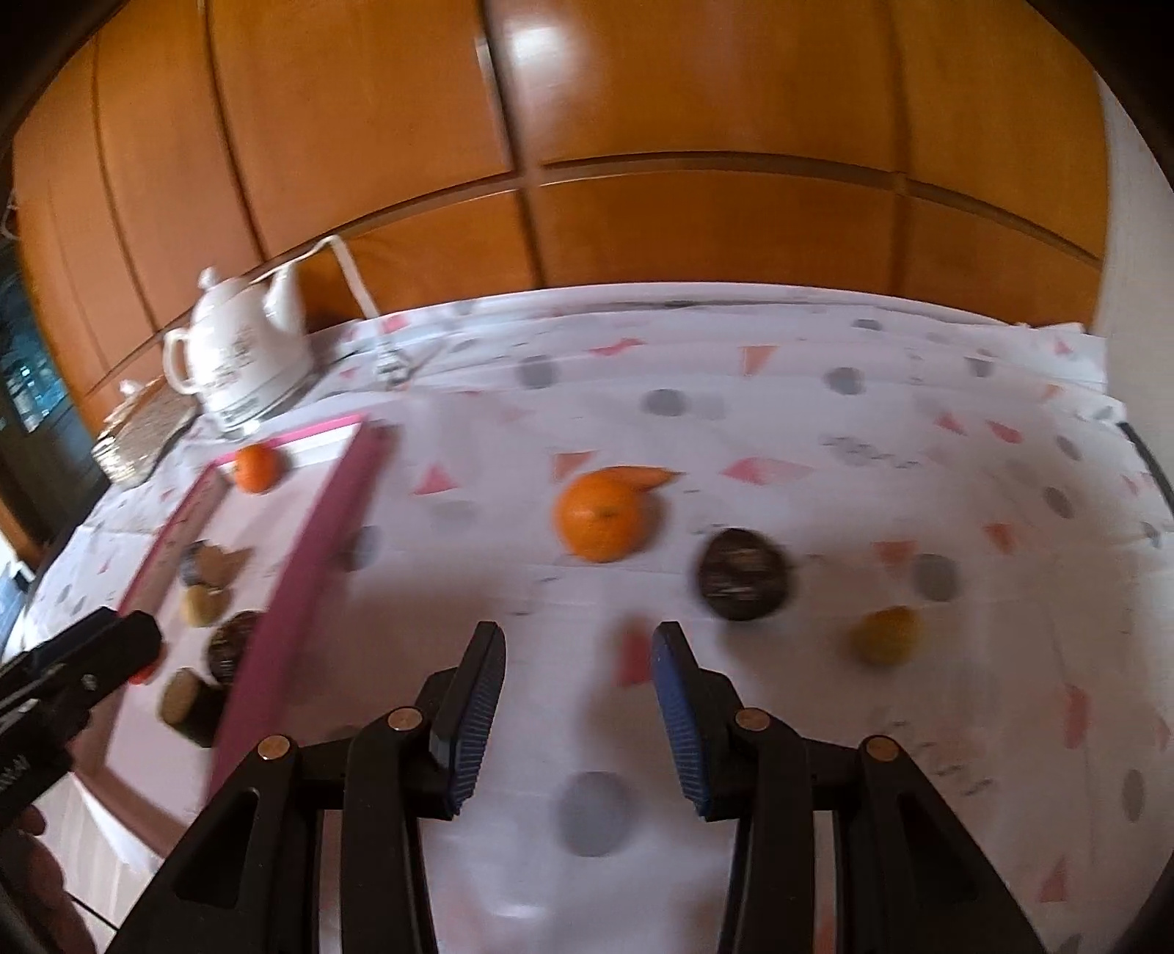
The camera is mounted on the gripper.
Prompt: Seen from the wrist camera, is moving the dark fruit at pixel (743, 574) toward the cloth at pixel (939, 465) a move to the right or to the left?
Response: right

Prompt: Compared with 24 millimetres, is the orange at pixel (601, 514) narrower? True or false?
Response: false

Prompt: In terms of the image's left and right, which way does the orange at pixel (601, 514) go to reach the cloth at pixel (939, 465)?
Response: right

